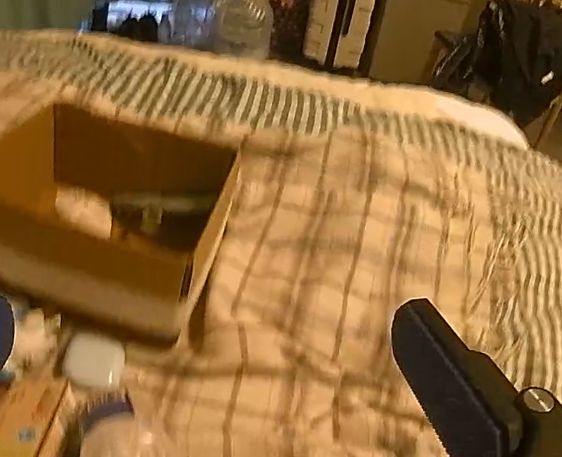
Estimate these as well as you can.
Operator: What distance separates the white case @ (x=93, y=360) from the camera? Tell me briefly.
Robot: 348 millimetres, roughly.
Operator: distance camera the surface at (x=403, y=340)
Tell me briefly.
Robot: 105 millimetres from the camera.
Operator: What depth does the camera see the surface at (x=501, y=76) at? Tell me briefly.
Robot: Somewhere near 1329 millimetres.
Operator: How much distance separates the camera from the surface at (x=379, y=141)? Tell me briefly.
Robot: I'd say 570 millimetres.
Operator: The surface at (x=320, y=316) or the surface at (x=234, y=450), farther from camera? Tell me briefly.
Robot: Probably the surface at (x=320, y=316).
